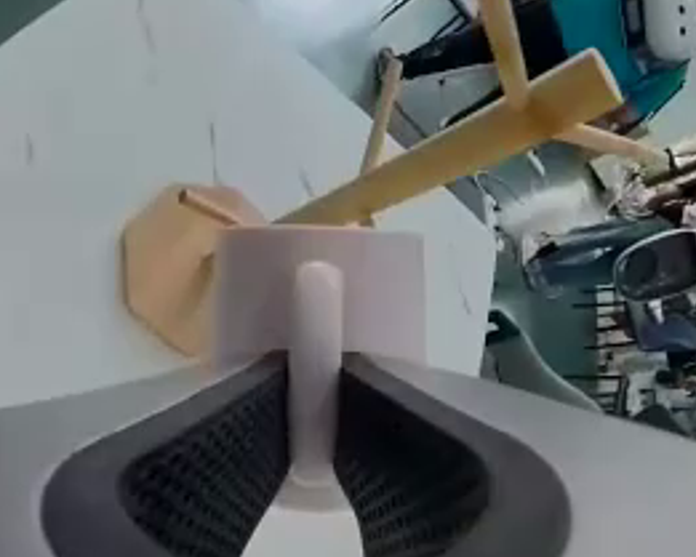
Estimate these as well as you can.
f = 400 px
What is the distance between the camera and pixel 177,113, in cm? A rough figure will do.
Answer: 36 cm
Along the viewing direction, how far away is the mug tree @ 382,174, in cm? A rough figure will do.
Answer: 18 cm
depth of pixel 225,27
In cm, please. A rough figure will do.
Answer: 40 cm
